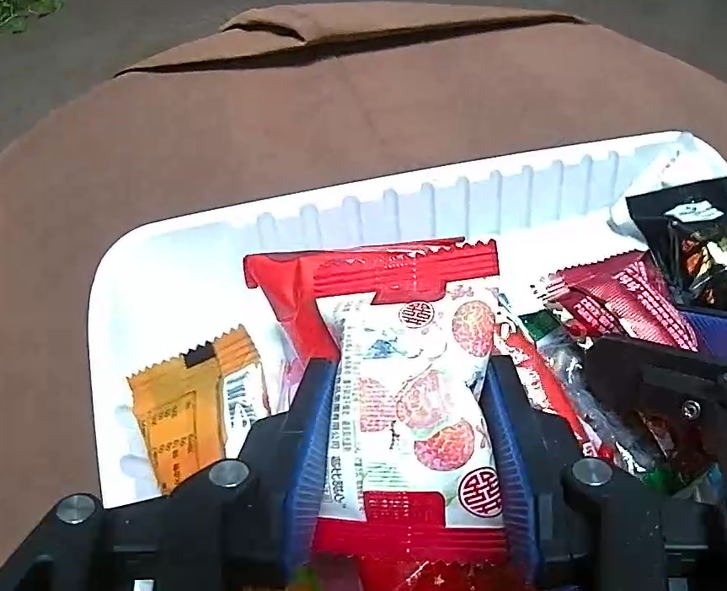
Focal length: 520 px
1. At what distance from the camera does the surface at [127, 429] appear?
14.4 cm
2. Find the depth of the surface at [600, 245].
20.0 cm
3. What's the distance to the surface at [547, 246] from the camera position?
20.1 cm
